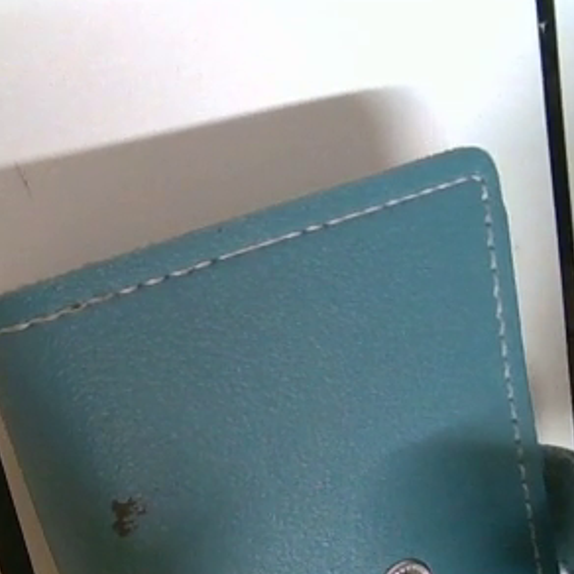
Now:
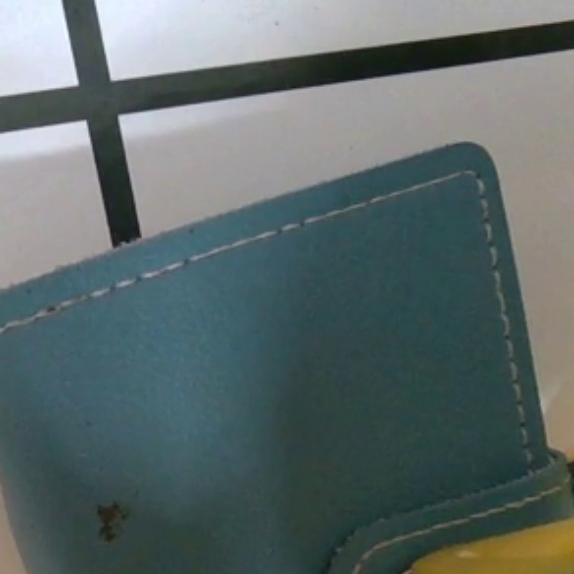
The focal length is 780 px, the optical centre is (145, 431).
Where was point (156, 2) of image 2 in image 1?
out of view
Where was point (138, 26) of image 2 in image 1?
out of view
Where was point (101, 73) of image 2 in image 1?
out of view
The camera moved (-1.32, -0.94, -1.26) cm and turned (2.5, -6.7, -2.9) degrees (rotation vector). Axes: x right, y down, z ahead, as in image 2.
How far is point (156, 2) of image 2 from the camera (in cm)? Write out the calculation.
In image 1: out of view, so can't triangulate
Estimated depth ≈ 9.4 cm
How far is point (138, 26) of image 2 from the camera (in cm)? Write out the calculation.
In image 1: out of view, so can't triangulate
Estimated depth ≈ 9.4 cm
